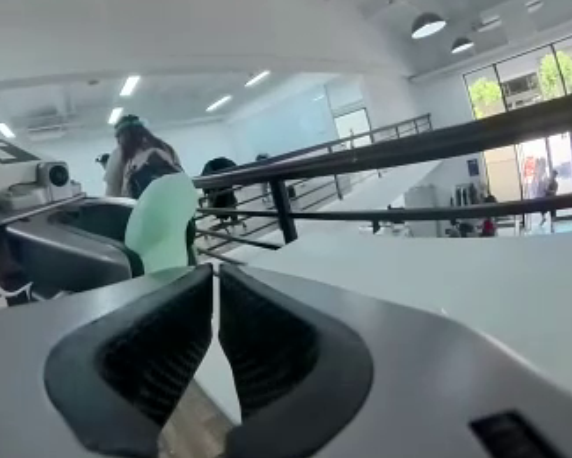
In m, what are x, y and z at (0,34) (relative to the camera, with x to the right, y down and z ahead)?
(-2.799, -1.721, 1.165)

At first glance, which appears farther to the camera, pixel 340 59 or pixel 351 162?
pixel 340 59

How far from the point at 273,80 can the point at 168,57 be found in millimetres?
4717

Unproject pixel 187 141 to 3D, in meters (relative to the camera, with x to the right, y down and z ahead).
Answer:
(-2.917, -2.522, 7.263)

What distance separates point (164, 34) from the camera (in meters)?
2.416

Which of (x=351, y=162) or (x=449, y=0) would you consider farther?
(x=449, y=0)

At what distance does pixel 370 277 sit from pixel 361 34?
669.6 centimetres

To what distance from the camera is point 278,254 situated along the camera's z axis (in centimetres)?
100.4

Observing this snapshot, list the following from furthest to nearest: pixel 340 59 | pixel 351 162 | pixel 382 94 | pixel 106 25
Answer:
pixel 382 94 → pixel 340 59 → pixel 106 25 → pixel 351 162

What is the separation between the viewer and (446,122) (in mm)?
7496

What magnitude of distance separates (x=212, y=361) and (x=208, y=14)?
397.0 cm

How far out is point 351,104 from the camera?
6.655m

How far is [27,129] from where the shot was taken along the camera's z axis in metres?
4.905

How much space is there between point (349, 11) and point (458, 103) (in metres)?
4.561

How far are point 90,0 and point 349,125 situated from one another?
256.10 inches

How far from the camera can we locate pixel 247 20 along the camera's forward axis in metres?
3.202

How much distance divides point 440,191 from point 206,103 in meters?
8.031

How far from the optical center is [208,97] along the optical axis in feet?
22.795

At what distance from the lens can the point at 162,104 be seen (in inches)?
255.48

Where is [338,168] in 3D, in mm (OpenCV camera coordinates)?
(228, -246, 1126)

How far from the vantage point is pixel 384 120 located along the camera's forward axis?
677.5 cm

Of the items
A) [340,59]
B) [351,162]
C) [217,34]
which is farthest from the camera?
[340,59]
